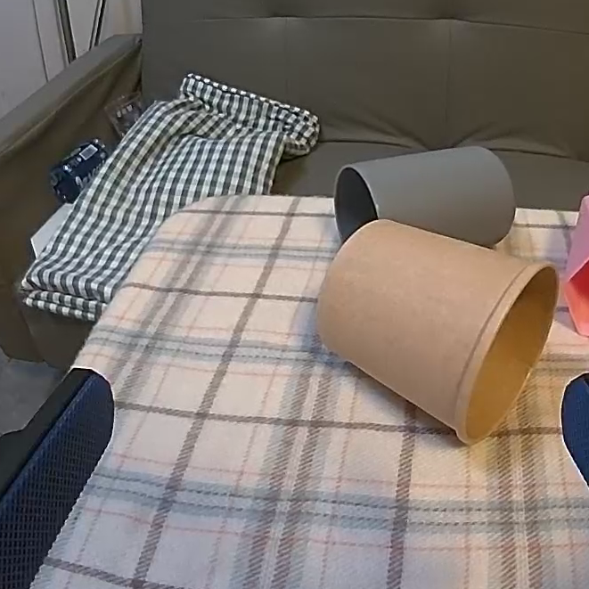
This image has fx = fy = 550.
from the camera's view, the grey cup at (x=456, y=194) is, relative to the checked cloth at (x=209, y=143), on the right.
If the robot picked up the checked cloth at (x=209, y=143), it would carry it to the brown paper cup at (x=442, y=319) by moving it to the right in the frame.
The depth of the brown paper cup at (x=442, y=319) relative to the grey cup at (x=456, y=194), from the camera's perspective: closer.
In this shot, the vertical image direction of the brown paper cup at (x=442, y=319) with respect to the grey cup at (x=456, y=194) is down.
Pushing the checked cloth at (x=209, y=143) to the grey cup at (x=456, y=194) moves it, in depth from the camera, closer
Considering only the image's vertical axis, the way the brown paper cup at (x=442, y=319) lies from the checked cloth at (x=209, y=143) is down.
